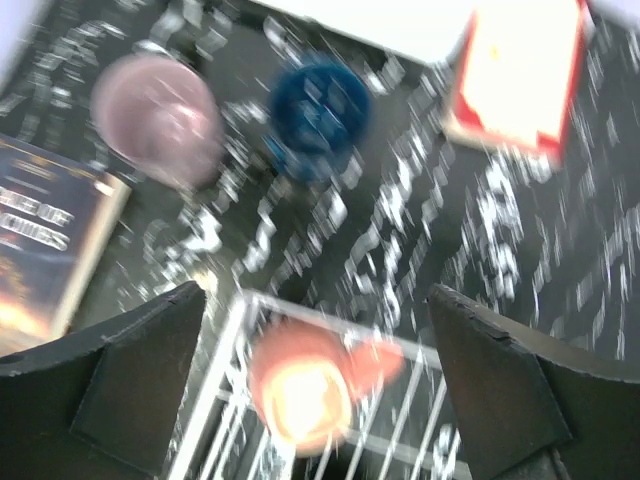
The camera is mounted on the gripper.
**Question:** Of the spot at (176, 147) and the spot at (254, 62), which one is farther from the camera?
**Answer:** spot at (254, 62)

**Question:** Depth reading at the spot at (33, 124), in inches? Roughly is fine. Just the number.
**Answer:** 14

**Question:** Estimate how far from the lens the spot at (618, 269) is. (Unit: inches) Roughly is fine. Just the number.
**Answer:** 16

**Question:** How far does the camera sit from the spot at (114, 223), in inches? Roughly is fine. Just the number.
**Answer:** 14

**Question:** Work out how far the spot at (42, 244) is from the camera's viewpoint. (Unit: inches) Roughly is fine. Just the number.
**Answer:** 13

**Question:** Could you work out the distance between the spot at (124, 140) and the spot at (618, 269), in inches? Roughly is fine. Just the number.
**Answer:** 20

